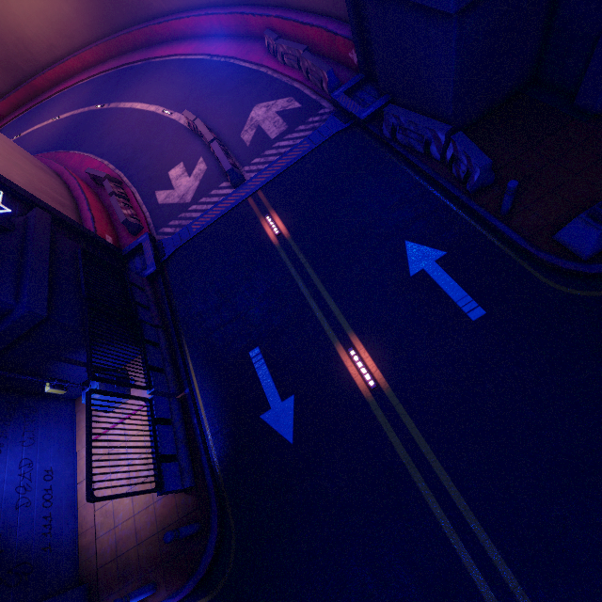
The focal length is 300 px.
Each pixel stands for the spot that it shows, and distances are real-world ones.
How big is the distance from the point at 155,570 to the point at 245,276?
330 inches

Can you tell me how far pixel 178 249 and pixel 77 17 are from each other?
94.8ft

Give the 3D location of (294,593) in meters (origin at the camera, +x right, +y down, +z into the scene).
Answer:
(-0.13, 6.23, 6.42)

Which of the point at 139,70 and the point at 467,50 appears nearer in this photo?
the point at 467,50

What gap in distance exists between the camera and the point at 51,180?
14734mm

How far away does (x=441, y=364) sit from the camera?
7137 millimetres

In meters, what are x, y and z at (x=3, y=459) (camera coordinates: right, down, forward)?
(-8.18, 4.35, 8.27)

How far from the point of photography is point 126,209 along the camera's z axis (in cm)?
1447

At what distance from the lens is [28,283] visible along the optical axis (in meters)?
7.77

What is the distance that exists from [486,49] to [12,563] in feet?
56.8

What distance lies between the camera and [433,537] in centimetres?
594

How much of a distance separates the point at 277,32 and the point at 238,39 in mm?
4307

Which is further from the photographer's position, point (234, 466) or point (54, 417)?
point (54, 417)

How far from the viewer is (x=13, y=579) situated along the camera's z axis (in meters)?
7.13

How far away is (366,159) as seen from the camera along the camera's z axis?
10.7m

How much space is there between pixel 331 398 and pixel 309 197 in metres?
7.13

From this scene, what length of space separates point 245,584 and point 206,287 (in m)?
8.48

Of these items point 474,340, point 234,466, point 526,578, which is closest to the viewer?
point 526,578

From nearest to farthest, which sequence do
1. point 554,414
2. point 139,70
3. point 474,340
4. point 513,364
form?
1. point 554,414
2. point 513,364
3. point 474,340
4. point 139,70

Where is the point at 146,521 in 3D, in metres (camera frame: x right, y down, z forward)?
(-4.18, 5.95, 8.12)

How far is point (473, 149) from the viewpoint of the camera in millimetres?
7953

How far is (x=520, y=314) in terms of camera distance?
694 cm
